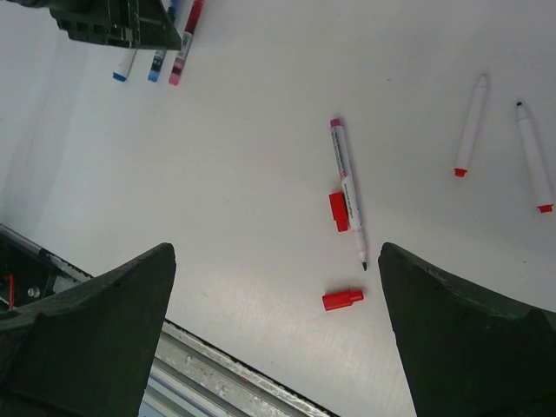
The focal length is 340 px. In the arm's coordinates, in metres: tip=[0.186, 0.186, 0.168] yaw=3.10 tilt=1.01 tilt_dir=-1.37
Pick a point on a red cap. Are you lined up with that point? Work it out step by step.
Red cap: at (336, 199)
Where the gripper would land, going straight down: (342, 239)
Offset right in the picture ≈ -0.003 m
Offset up in the picture ≈ 0.035 m
Picture right, in the arm's axes = (cos(yaw), sin(yaw)) = (cos(3.10), sin(3.10)) = (-0.999, 0.042)
Picture up, in the arm's axes = (-sin(yaw), cos(yaw)) = (-0.042, -0.999)
Move = offset right · picture right + offset up · picture up = -0.003 · (-0.999, 0.042) + 0.035 · (-0.042, -0.999) = (0.002, -0.035) m
Goal = tip + move = (0.186, 0.186) + (0.002, -0.035) = (0.188, 0.151) m
Distance to move = √(0.002² + (-0.035)²) = 0.035 m
Lined up (within 0.02 m)? 0.035 ≥ 0.02, so no
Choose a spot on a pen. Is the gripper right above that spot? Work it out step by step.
Pen: at (339, 139)
Where the gripper would land, going straight down: (342, 239)
Offset right in the picture ≈ -0.002 m
Offset up in the picture ≈ 0.089 m
Picture right, in the arm's axes = (cos(yaw), sin(yaw)) = (cos(3.10), sin(3.10)) = (-0.999, 0.042)
Picture up, in the arm's axes = (-sin(yaw), cos(yaw)) = (-0.042, -0.999)
Move = offset right · picture right + offset up · picture up = -0.002 · (-0.999, 0.042) + 0.089 · (-0.042, -0.999) = (-0.002, -0.089) m
Goal = tip + move = (0.186, 0.186) + (-0.002, -0.089) = (0.184, 0.097) m
Distance to move = √((-0.002)² + (-0.089)²) = 0.089 m
Lined up (within 0.02 m)? 0.089 ≥ 0.02, so no
